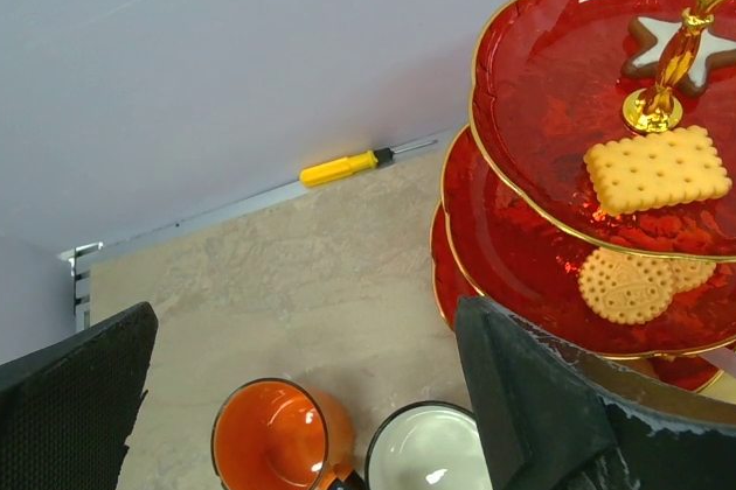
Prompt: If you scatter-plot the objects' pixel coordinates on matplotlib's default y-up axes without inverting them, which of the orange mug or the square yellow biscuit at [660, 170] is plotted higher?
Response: the orange mug

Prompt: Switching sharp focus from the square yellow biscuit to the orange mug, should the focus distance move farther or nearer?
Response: farther

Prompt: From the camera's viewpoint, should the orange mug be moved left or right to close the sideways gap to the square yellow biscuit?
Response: right

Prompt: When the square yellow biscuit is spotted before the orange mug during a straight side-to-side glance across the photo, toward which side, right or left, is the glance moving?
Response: left

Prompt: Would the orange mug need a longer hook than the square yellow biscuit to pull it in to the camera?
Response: yes

